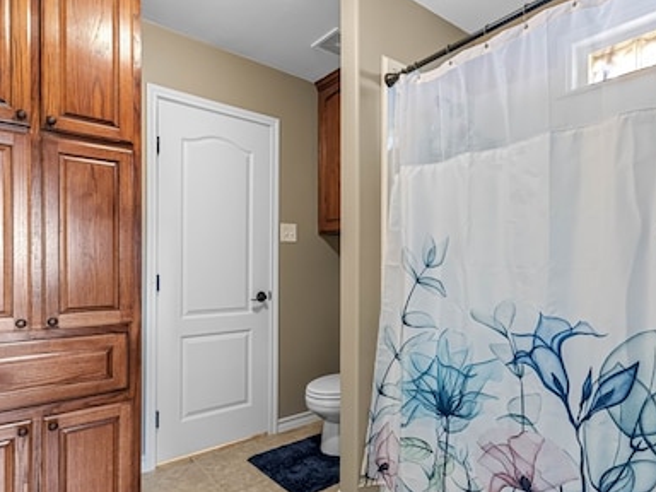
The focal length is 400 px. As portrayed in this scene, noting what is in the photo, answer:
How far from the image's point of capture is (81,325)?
158 centimetres

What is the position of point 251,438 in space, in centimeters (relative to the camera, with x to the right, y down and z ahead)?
(-51, 128, 261)

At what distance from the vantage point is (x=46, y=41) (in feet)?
5.15

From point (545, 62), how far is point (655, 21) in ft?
0.85

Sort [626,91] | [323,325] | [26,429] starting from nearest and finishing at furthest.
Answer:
[626,91]
[26,429]
[323,325]

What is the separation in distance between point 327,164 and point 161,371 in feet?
5.74

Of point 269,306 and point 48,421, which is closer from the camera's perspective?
point 48,421

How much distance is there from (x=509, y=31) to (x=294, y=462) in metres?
2.29

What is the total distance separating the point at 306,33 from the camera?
2416mm

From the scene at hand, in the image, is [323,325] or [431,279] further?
[323,325]

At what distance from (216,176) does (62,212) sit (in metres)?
1.09

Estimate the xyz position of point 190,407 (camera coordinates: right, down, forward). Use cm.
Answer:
(-84, 99, 239)

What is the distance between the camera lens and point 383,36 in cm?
195

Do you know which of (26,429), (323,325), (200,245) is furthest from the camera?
(323,325)

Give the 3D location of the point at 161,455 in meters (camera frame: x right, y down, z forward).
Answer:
(-0.96, 1.21, 2.25)

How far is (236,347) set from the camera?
2.60 metres

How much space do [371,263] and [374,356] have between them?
43 centimetres

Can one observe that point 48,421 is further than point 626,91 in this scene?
Yes

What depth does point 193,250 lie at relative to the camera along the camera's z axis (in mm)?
2463

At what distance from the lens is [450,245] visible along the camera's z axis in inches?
59.9

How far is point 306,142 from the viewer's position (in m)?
2.99

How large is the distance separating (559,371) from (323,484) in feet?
4.65

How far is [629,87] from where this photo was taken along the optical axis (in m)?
1.09
